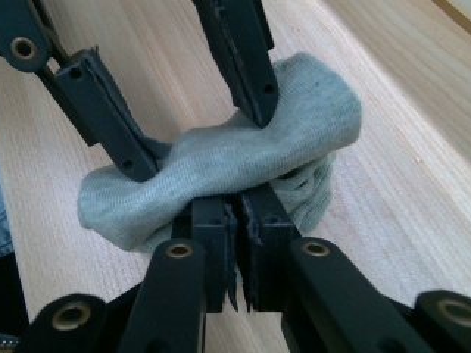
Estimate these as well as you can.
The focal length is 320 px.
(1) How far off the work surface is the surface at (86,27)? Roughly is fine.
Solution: Its height is 0 mm.
